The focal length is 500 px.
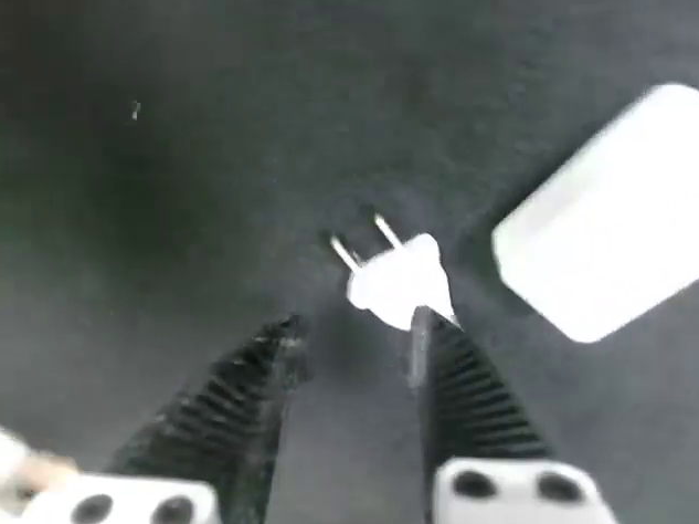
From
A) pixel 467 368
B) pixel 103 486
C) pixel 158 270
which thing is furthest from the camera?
pixel 158 270

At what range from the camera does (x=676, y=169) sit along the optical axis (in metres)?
0.099

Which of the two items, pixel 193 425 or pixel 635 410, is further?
pixel 635 410

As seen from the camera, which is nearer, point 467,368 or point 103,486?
point 103,486

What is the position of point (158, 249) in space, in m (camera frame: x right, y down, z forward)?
(-0.053, -0.004, 0.139)

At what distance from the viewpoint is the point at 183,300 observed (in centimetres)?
14.8

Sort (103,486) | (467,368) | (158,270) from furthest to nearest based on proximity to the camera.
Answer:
(158,270), (467,368), (103,486)

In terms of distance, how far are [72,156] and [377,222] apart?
80 mm

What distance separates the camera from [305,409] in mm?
167

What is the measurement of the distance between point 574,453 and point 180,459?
0.136 metres

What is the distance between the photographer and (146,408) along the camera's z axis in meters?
0.173

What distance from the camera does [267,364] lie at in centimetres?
10.9

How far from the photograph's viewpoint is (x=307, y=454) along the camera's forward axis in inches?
7.03

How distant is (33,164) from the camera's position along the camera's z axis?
5.07 inches

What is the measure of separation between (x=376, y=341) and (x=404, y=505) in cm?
7.8

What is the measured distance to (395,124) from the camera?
11.7cm

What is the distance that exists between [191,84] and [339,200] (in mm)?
44

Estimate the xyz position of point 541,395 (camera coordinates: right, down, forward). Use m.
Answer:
(0.059, 0.041, 0.156)

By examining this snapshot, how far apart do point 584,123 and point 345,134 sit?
0.178ft

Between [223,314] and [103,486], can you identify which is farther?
[223,314]

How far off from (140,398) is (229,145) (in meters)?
0.098

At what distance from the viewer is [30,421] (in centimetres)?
18.1

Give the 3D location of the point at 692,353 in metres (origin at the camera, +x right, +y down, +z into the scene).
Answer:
(0.097, 0.026, 0.144)
